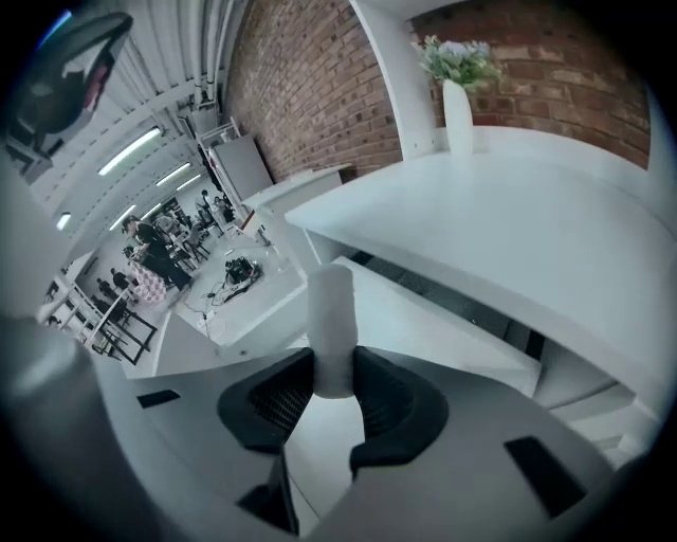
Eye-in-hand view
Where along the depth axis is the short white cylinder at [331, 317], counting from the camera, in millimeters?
about 102 mm

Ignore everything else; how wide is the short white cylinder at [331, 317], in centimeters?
about 3.4 cm

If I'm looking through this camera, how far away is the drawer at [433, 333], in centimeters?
about 18.3 cm

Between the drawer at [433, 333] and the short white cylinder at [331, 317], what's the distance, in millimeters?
about 164 mm

